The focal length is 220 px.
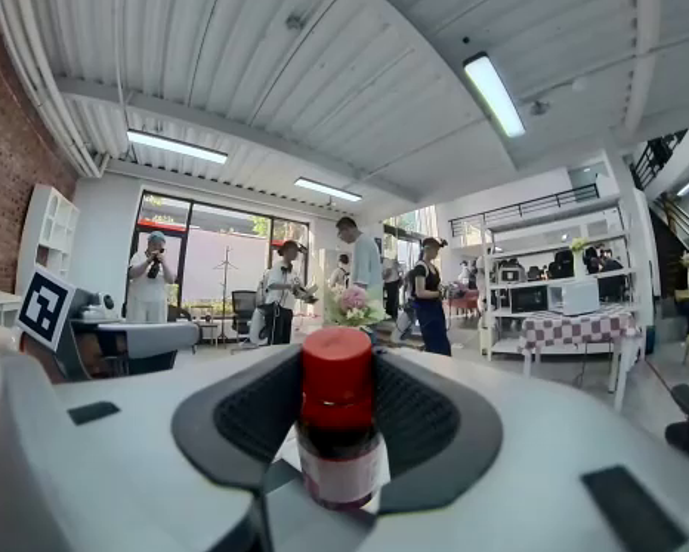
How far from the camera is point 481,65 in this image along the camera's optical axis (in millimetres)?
983

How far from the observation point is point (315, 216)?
4.91 m

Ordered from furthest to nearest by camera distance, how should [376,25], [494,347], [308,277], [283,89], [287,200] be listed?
[308,277], [287,200], [494,347], [283,89], [376,25]

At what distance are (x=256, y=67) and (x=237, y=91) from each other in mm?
365

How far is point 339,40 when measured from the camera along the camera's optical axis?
1134 mm

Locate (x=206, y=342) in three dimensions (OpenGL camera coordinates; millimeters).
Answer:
(-2355, -1233, -3511)

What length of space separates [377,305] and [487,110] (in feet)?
8.46

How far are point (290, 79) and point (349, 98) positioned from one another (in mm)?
626

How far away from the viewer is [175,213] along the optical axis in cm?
339.1

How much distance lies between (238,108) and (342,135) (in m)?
1.28

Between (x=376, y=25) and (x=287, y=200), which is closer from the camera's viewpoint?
(x=376, y=25)

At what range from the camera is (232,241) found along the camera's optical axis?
408.9 cm

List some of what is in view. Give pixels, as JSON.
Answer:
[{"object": "small bottle", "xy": [340, 434]}]

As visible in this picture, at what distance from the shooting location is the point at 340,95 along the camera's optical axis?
1.74 m

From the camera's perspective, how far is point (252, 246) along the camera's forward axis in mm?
4321

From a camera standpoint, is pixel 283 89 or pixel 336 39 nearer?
pixel 336 39

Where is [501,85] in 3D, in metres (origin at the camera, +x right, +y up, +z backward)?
(1.260, 1.396, -1.117)

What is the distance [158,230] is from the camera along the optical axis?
3.25 meters
